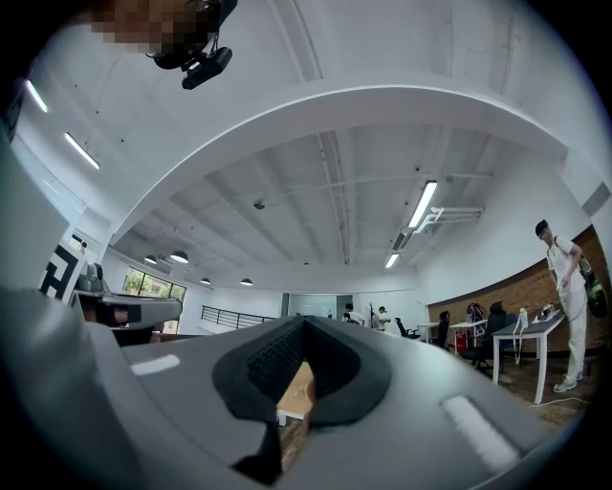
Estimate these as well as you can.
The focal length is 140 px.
point (215, 251) depth estimate = 18 ft
viewer distance to point (324, 198) = 10 ft
camera-to-point (256, 289) distance = 21 ft
point (295, 270) range from camera = 21 ft
point (382, 275) depth (from camera) = 17 ft
point (382, 275) to point (215, 251) straight line = 23 ft
